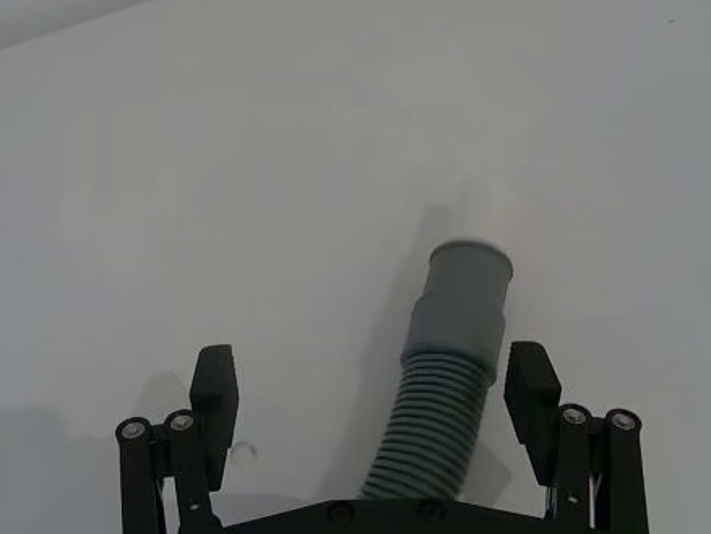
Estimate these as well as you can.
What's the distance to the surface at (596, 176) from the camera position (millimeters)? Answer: 242 millimeters
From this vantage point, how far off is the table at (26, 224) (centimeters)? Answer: 27 centimeters
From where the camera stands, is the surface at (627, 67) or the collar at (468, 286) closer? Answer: the collar at (468, 286)
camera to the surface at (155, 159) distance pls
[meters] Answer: 0.28 meters
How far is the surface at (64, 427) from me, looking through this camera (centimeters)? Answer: 21 centimeters
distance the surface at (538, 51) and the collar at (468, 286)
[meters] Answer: 0.16 meters
